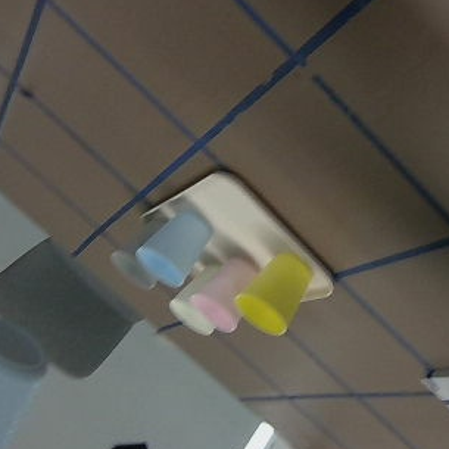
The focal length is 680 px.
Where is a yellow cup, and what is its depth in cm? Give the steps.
Location: (268, 303)
Edge pixels: (251, 323), (308, 265)
Span in pixels = sqrt((308 - 251)^2 + (323 - 265)^2) = 81 px
Physical span ≈ 10.7 cm
Depth = focal length * physical span / span in pixels = 680 * 10.7 / 81 = 89.8 cm
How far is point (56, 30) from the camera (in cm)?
80.3
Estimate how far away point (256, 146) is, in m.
0.756
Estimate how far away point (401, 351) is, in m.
0.930
